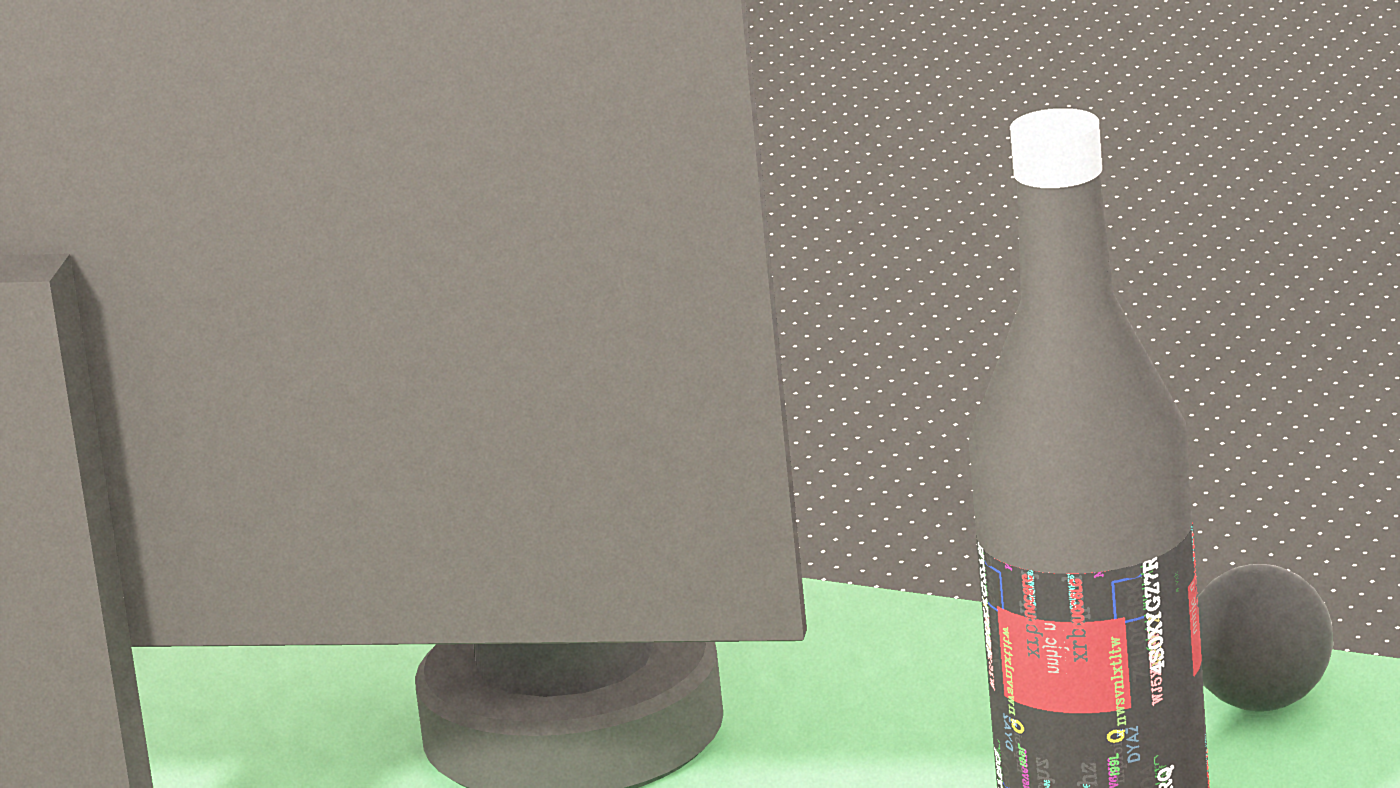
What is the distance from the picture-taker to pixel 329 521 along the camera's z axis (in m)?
1.808

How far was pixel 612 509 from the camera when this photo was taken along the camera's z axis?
70.33 inches

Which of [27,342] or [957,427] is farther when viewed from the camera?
[957,427]

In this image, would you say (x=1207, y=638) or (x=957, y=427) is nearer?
(x=1207, y=638)

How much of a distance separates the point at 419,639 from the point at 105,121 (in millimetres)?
218

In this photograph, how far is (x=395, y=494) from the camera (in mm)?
1799

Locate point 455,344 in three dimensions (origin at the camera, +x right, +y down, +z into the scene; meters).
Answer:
(-0.084, -0.017, 1.771)

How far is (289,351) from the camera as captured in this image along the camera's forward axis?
1.783 meters

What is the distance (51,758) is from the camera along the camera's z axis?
1.836 m

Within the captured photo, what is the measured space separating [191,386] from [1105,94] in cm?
359.0

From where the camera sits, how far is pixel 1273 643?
6.405ft

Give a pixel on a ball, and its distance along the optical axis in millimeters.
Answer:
[1262,637], 1952 millimeters

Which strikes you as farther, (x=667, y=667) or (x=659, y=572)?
(x=667, y=667)

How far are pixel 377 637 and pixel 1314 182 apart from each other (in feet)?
10.858

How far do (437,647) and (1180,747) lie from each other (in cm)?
35.2

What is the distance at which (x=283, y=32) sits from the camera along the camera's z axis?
1.734m

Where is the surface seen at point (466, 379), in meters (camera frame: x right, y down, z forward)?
(-0.081, -0.005, 1.775)

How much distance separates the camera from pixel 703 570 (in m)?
1.790
